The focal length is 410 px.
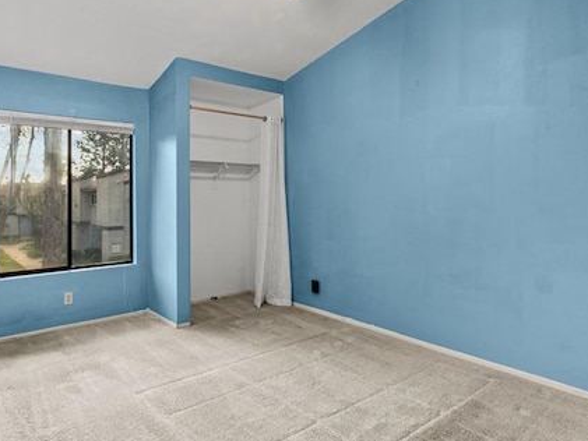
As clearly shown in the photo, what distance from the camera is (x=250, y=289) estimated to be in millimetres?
5342

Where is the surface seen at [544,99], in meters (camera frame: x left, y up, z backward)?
(-1.64, 0.79, -2.56)

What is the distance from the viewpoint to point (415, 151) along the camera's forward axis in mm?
3327

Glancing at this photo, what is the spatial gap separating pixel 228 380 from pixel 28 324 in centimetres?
215

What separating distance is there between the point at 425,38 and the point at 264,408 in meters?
2.95

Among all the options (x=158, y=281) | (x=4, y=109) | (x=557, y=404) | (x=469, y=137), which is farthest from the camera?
(x=158, y=281)

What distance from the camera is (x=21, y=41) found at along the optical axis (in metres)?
3.18

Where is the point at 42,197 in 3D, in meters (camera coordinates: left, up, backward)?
(2.34, 0.23, -3.88)

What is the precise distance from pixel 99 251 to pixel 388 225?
289 centimetres

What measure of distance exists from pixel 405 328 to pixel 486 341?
70 cm

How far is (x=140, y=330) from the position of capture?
388 centimetres

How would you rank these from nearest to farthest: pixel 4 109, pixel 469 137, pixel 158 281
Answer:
pixel 469 137, pixel 4 109, pixel 158 281

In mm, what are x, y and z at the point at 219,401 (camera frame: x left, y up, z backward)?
(440, -1081, -2559)

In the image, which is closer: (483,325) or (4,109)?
(483,325)

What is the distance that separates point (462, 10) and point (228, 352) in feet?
10.5

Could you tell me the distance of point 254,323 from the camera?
13.3ft

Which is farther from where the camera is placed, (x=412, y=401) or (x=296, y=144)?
(x=296, y=144)

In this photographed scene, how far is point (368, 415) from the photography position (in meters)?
2.37

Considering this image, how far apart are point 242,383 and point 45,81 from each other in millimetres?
3185

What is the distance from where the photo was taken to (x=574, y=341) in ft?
8.32

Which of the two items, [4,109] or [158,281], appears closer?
[4,109]

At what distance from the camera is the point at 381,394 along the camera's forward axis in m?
2.60

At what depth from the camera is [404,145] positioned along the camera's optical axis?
3.41 m
